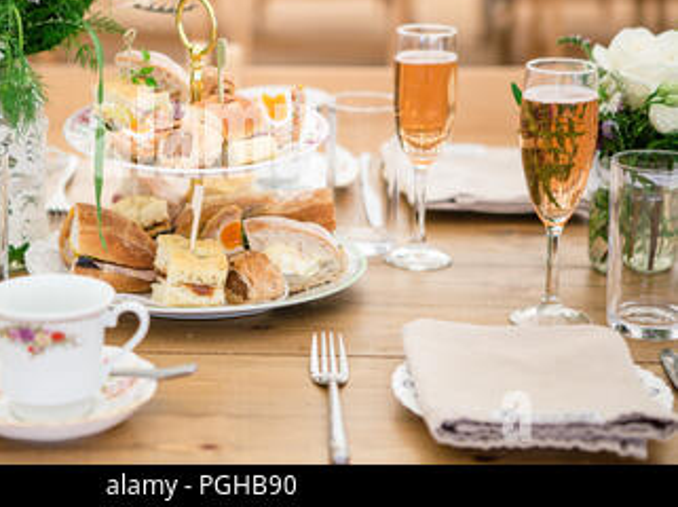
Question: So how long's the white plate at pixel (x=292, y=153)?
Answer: My estimate is 20 centimeters.

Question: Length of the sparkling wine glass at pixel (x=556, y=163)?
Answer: Probably 20 centimeters.

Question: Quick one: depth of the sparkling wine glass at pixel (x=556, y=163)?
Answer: 138 centimeters from the camera.

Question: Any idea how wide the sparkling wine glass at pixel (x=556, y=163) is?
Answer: Just about 5 centimeters.

